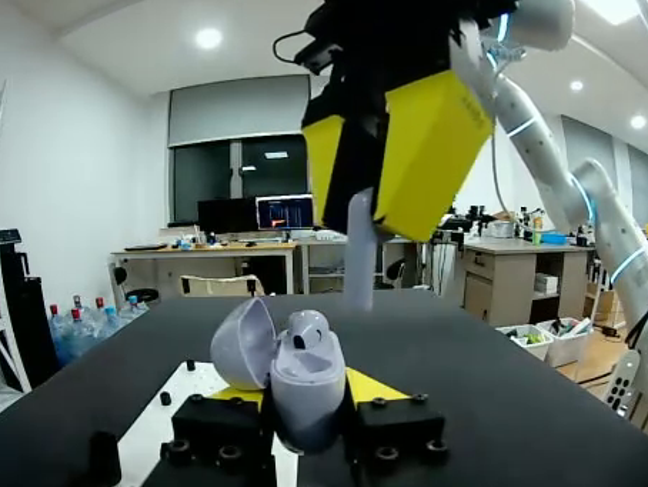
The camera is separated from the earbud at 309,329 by 9.9 cm.
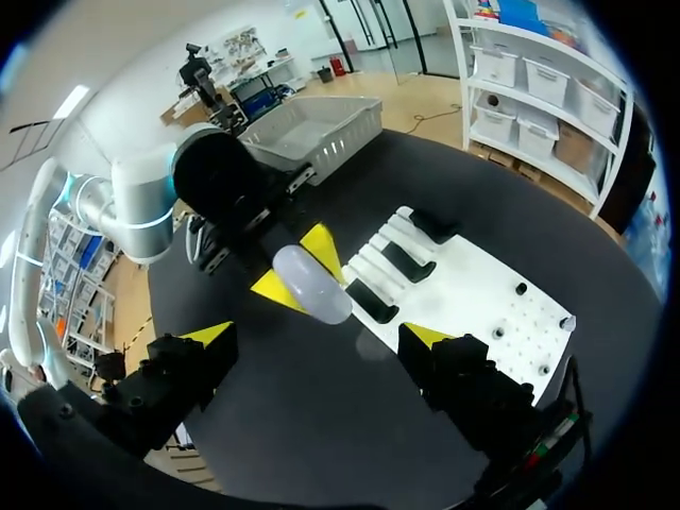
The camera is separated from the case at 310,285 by 11.5 cm.
